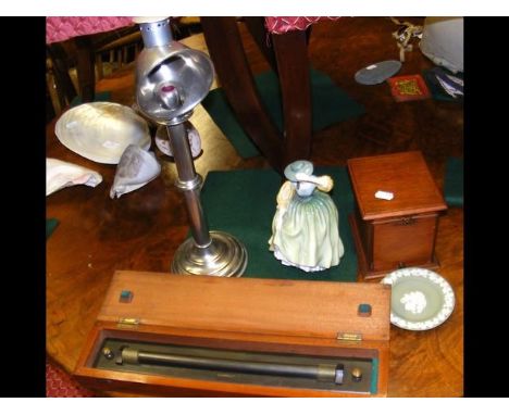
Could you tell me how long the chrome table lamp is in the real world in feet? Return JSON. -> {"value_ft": 1.2}
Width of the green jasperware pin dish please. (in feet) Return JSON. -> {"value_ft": 0.4}
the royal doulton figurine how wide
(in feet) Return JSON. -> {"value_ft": 0.3}
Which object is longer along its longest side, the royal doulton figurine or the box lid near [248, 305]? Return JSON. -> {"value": "box lid"}
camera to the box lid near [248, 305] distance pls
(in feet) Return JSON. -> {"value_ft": 4.3}
